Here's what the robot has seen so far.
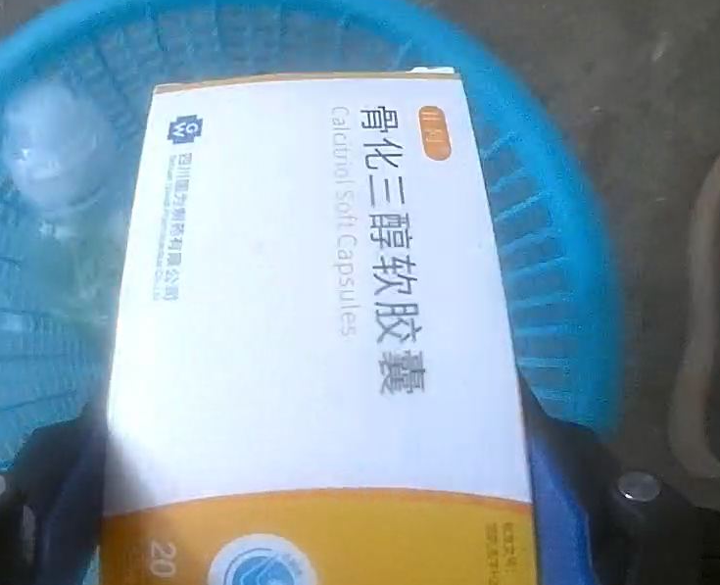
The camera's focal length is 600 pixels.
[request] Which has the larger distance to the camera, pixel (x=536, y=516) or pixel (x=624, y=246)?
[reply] Pixel (x=624, y=246).
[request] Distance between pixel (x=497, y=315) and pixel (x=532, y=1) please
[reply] 38.6 cm.
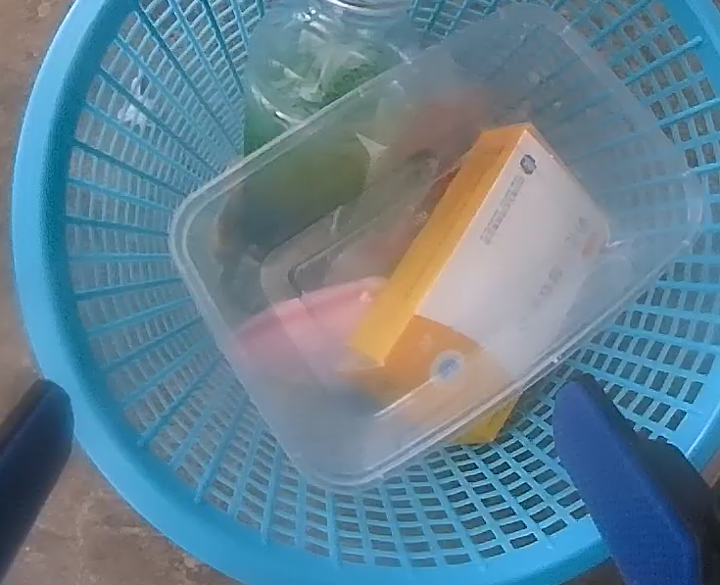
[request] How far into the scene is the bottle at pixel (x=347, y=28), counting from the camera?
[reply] 17.8 cm.
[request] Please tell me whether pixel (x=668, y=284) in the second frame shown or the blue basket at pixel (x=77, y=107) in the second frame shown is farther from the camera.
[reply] Pixel (x=668, y=284) in the second frame shown.
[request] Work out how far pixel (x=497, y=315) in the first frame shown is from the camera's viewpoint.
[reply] 10.6 cm.
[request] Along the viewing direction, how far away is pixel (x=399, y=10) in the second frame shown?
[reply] 17.5 cm.
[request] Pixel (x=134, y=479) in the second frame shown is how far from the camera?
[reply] 14.2 cm.
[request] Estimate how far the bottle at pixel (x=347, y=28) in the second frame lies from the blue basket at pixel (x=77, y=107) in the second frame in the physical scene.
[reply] 8.8 cm.
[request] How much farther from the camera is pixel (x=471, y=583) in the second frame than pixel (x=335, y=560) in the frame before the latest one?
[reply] 7.0 cm.
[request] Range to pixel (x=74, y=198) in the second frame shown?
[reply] 15.0 cm.
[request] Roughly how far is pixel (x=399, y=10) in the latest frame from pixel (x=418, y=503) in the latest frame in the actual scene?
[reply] 16.5 cm.
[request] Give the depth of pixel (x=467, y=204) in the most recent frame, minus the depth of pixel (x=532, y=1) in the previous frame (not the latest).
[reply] -18.5 cm.
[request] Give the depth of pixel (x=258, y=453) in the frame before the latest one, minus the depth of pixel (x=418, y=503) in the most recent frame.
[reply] -10.8 cm.
